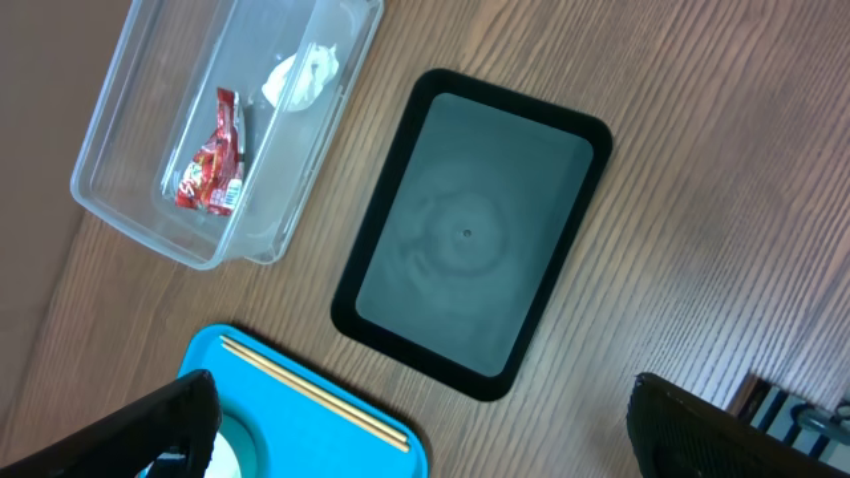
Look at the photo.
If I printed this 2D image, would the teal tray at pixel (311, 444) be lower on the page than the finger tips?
Yes.

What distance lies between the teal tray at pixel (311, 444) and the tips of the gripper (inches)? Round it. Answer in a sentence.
The teal tray is 17 inches away.

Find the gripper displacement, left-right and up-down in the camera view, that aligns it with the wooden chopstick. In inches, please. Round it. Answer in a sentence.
Go 4 inches to the left and 11 inches down.

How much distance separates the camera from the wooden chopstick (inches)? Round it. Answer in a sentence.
I'd estimate 18 inches.

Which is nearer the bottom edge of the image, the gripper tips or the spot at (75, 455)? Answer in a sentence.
The spot at (75, 455) is nearer the bottom of the image than the gripper tips.

